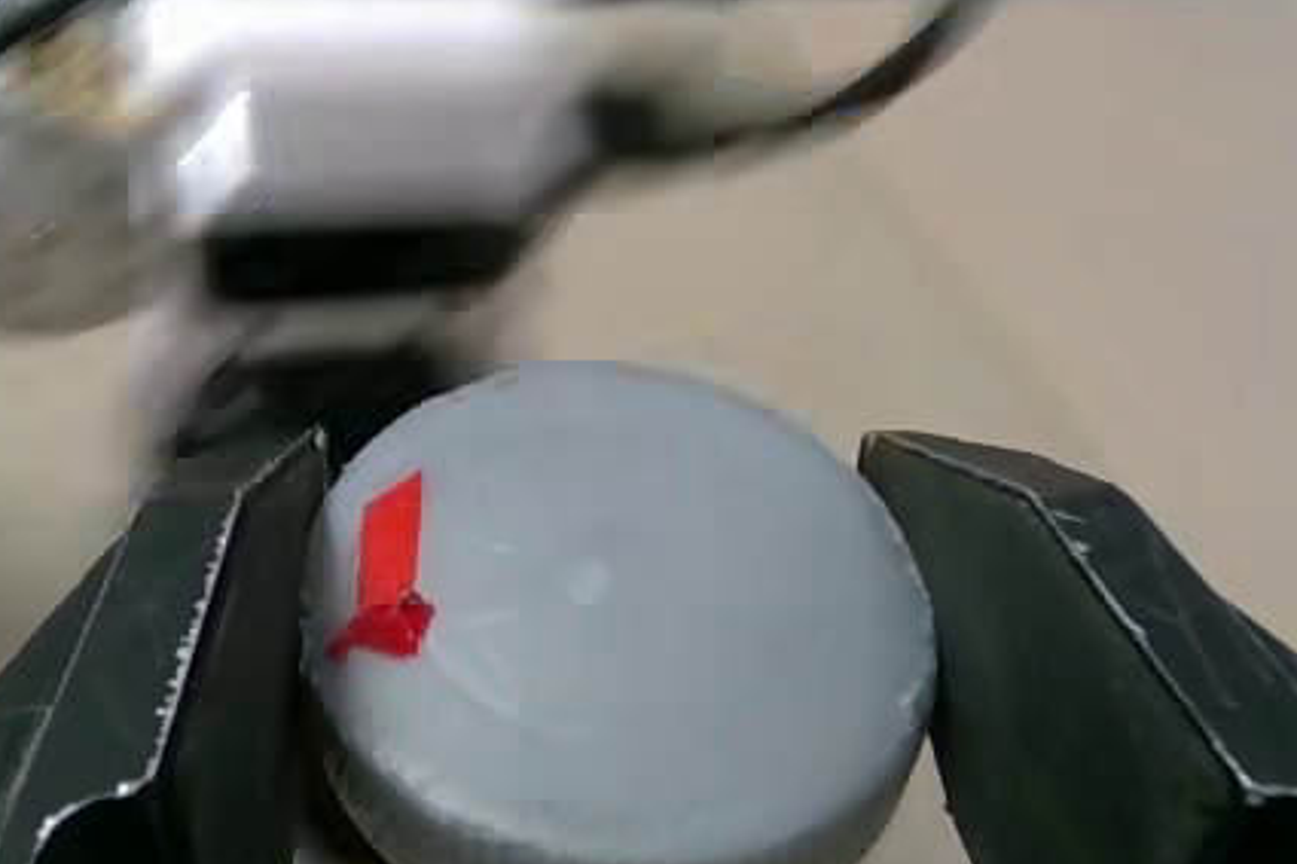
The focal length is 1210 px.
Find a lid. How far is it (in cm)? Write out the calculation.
Location: (611, 682)
Opposite edges: (303, 626), (932, 683)
Apparent size = sqrt((932 - 303)^2 + (683 - 626)^2) = 632 px
Actual size ≈ 4.3 cm
Depth = focal length * actual size / apparent size = 1210 * 4.3 / 632 = 8.2 cm
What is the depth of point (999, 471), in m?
0.084
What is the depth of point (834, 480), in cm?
9.2
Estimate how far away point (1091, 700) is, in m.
0.068
